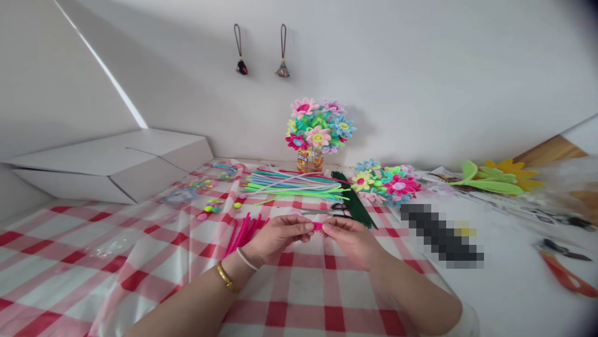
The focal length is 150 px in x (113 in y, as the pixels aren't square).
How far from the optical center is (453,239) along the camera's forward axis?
0.340 m

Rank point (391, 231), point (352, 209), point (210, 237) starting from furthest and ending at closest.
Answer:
1. point (352, 209)
2. point (391, 231)
3. point (210, 237)

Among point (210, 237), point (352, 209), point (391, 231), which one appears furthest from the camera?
point (352, 209)

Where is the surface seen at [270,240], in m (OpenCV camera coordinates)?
(-0.048, 0.143, 0.223)

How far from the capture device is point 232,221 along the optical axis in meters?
0.364

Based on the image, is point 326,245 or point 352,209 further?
point 352,209

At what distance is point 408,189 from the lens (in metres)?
0.398

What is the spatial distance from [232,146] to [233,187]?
0.292m

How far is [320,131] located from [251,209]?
0.344m

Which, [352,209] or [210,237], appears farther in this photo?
[352,209]

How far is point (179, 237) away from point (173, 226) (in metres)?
0.044

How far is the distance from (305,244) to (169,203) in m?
0.384

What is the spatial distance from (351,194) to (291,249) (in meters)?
0.286

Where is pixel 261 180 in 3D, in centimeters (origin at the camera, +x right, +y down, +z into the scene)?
(-13.8, 4.8, 49.4)

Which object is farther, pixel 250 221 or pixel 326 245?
pixel 250 221

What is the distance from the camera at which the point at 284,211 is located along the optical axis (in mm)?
407

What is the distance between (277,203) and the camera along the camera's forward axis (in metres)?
0.436

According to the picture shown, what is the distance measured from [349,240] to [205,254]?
11.00 inches

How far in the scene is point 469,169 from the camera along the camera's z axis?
56.9cm

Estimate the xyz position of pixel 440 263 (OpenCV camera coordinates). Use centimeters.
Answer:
(28.9, 25.9, 30.3)

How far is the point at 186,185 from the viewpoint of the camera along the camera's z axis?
478 millimetres

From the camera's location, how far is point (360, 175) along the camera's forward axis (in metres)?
0.470

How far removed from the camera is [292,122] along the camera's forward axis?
1.454ft
